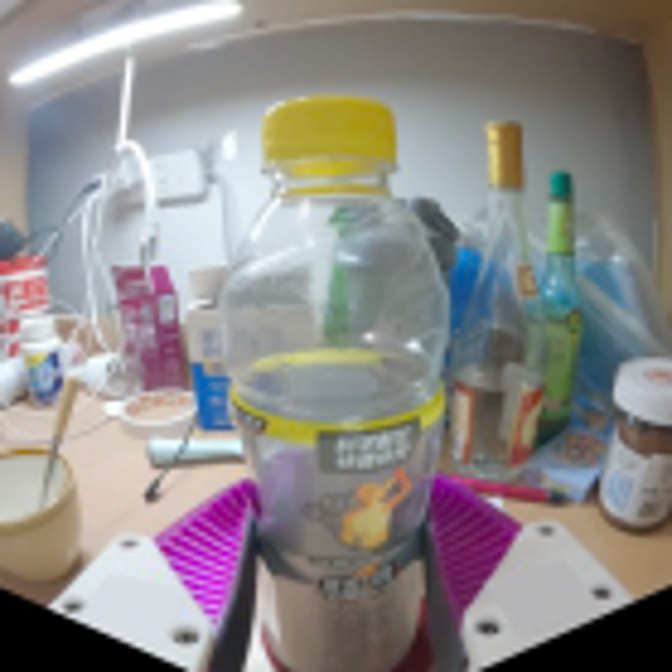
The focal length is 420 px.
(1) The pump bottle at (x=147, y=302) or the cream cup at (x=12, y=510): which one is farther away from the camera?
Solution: The pump bottle
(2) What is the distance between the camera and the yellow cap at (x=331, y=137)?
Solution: 0.091 metres
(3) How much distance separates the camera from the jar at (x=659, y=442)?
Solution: 0.204 metres
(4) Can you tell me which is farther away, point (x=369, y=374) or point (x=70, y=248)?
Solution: Point (x=70, y=248)
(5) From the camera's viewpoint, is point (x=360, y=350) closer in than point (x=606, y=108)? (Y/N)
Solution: Y
